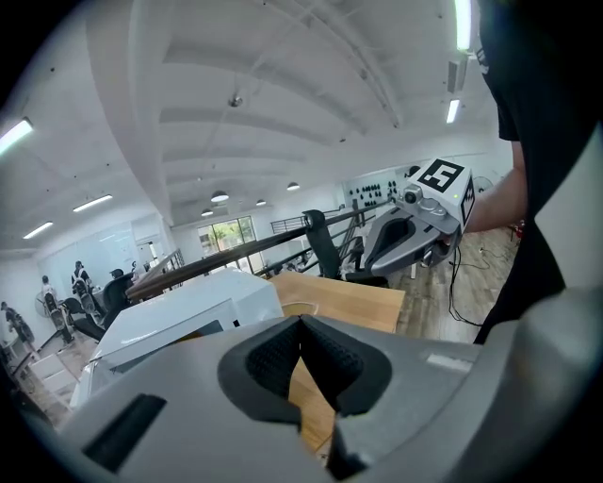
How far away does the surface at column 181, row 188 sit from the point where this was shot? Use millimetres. That's 4142 millimetres.
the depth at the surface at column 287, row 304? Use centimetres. The camera is 63 centimetres from the surface at column 287, row 304.
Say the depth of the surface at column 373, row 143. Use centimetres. It's about 427 centimetres away.
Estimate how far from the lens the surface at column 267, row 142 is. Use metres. It's about 3.80 metres away.
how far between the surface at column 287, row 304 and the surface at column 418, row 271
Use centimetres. Roughly 218 centimetres in a straight line.
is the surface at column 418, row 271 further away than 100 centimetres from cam Yes.
